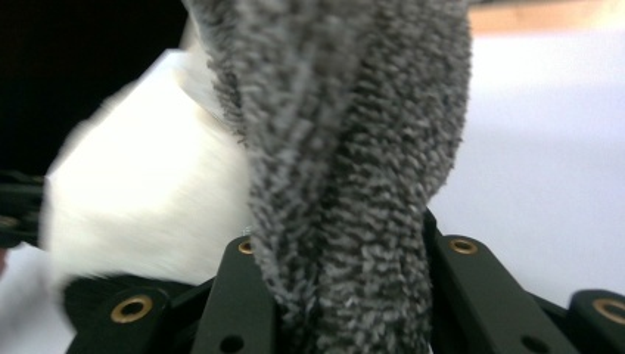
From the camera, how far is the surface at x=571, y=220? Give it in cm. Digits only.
16.1

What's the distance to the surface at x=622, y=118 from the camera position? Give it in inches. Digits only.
7.1

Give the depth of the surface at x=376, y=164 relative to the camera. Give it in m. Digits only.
0.061

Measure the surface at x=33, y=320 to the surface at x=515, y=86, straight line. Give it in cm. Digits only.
45.7

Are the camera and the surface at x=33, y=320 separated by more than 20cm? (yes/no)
yes

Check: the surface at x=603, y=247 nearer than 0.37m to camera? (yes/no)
yes

